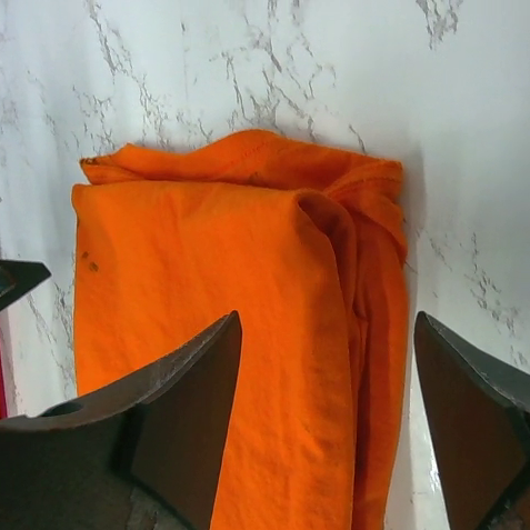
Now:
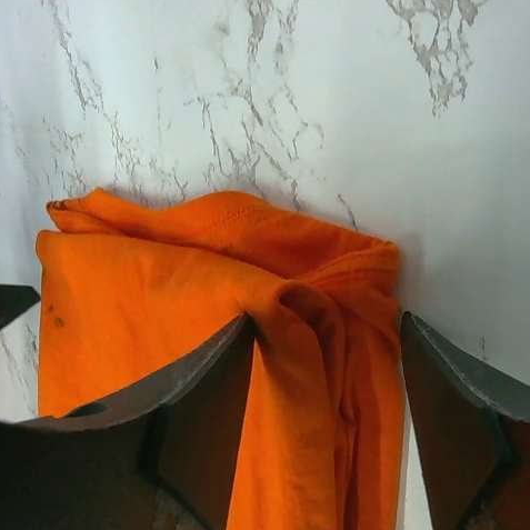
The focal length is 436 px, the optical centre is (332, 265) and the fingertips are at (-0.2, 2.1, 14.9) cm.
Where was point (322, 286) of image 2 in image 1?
[337, 196]
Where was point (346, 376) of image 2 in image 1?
[358, 276]
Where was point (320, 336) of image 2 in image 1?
[334, 242]
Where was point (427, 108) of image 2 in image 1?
[425, 43]
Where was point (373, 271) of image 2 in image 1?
[382, 180]
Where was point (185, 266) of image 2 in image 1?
[212, 194]
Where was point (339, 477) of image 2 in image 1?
[353, 367]
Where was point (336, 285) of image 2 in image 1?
[349, 193]
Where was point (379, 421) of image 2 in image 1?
[388, 317]
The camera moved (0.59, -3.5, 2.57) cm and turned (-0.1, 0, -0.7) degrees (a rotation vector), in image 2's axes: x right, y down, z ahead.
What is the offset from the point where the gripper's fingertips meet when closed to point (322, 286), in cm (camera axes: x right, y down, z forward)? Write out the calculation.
Match in image 1: (337, 196)
Lens distortion: small
Without the rotation = (337, 196) rotated by (0.1, 0, 0.7) degrees = (338, 195)
Shift in y = 195 - 286 = -91 px
Pixels from centre = 195 - 265 = -70 px
Depth = (focal length × move down - pixels from centre × move ahead) / shift = (436 × (-3.5) - (-70) × 2.57) / (-91) = (-1526 - (-179.9)) / (-91) = -1346.1 / (-91) = 14.8 cm
Right of the camera = (x - centre x) × depth / focal length = (322 - 332) × 14.8 / 436 = -0.3 cm
Down from the camera = (y - centre y) × depth / focal length = (286 - 265) × 14.8 / 436 = 0.7 cm
From the fingertips = (right, down, depth) - fingertips = (-0.3, 0.7, 14.8) - (-0.2, 2.1, 14.9) = (-0.1, -1.4, -0.1) cm
If I closed now, would that point be between the fingertips? maybe
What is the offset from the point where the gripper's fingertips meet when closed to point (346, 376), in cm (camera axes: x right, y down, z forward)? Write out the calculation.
Match in image 1: (358, 276)
Lens distortion: small
Without the rotation = (358, 276) rotated by (0.1, 0, 0.7) degrees = (358, 276)
Shift in y = 276 - 376 = -100 px
Pixels from centre = 276 - 265 = 11 px
Depth = (focal length × move down - pixels from centre × move ahead) / shift = (436 × (-3.5) - 11 × 2.57) / (-100) = (-1526 - 28.27) / (-100) = -1554.27 / (-100) = 15.5 cm
Right of the camera = (x - centre x) × depth / focal length = (346 - 332) × 15.5 / 436 = 0.5 cm
Down from the camera = (y - centre y) × depth / focal length = (376 - 265) × 15.5 / 436 = 3.9 cm
From the fingertips = (right, down, depth) - fingertips = (0.5, 3.9, 15.5) - (-0.2, 2.1, 14.9) = (0.7, 1.8, 0.6) cm
If I closed now, would that point be between the fingertips? maybe
